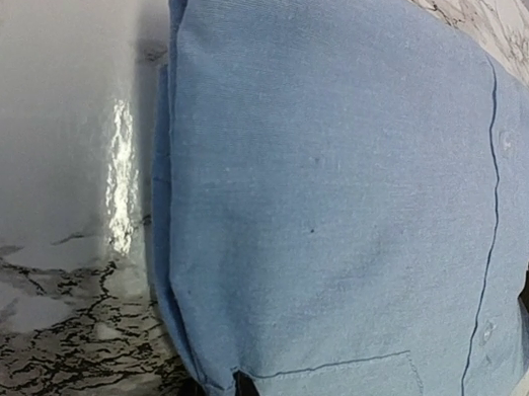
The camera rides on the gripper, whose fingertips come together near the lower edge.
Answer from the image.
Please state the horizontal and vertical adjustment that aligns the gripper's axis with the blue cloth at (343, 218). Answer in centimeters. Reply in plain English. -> The in-plane displacement from the gripper axis to the blue cloth at (343, 218) amounts to 4.1 cm right and 4.1 cm up.
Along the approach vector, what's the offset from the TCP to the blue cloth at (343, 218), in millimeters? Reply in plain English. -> In the gripper's forward direction, the gap from the tips to the blue cloth at (343, 218) measures 35 mm.
